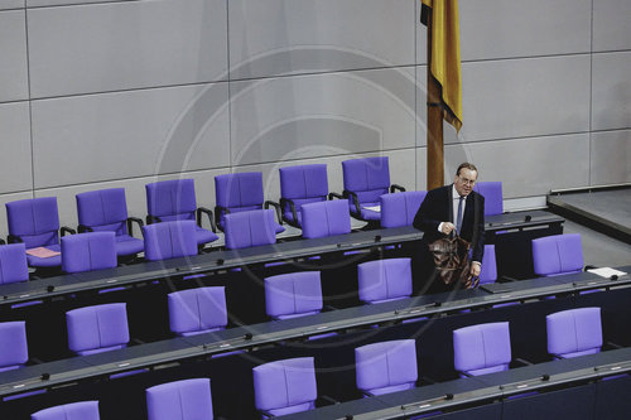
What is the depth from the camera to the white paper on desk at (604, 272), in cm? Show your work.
Edge pixels: (589, 272), (626, 272)
Physical size parallel to the image plane ≈ 28.8 cm
Size in pixels = 626 - 589 = 37 px
Focal length ≈ 1960 px
Distance = focal length × physical size / size in pixels = 1960 × 28.8 / 37 = 1525.6 cm
